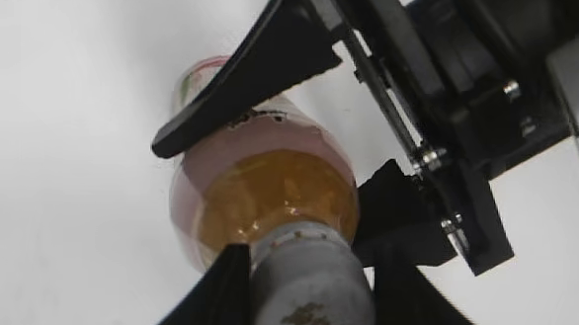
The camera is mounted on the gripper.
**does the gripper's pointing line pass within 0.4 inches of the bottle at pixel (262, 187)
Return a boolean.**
False

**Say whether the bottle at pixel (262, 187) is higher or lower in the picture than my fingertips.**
Higher

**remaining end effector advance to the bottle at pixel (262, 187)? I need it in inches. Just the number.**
1.0

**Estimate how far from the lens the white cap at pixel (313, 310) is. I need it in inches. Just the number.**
4.2

